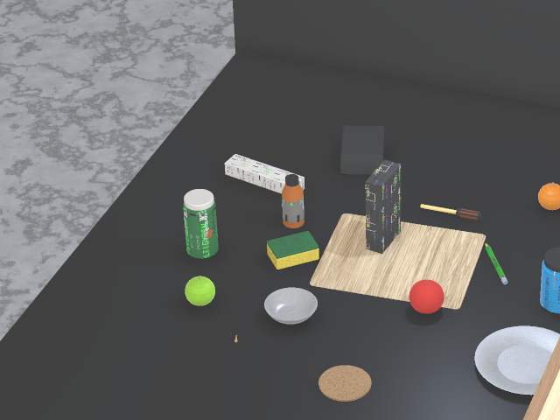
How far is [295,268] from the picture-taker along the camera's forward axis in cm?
389.8

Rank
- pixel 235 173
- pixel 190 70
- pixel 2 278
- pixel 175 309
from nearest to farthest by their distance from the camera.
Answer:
1. pixel 175 309
2. pixel 235 173
3. pixel 2 278
4. pixel 190 70

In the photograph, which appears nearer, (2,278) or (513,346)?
(513,346)

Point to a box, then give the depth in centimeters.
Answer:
(383, 206), 386.0 centimeters

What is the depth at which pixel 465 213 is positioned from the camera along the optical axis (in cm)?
400.9

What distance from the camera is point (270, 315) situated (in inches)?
146.59

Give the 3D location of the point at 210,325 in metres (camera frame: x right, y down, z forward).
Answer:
(-0.143, 0.236, 3.753)

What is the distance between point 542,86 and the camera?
436.0cm

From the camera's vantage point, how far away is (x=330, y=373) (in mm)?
3611

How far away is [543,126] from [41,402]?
1434mm

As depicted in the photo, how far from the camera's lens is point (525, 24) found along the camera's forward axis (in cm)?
428.2

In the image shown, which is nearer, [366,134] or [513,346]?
[513,346]

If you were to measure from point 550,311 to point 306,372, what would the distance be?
52.8cm

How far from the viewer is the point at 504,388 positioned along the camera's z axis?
11.620 ft

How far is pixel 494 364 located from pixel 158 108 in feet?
7.297

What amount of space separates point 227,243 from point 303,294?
0.881 feet

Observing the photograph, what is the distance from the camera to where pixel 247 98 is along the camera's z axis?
4.455 m

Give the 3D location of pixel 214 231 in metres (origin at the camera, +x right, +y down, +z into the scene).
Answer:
(-0.139, 0.046, 3.907)
